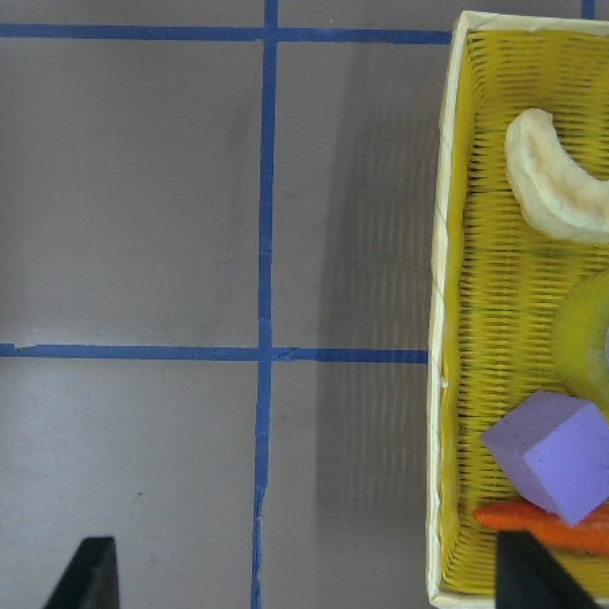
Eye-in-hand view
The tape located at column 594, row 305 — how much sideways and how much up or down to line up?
21.5 centimetres to the right; 4.3 centimetres up
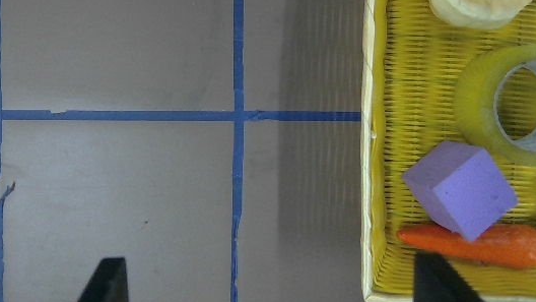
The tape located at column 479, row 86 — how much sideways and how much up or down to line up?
20.9 centimetres to the right; 3.8 centimetres up
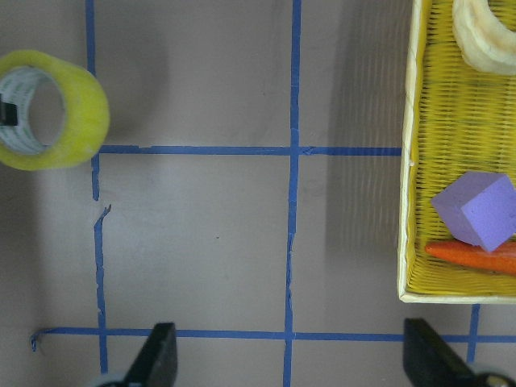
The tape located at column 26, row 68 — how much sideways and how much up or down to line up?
23.6 centimetres to the left; 15.6 centimetres up
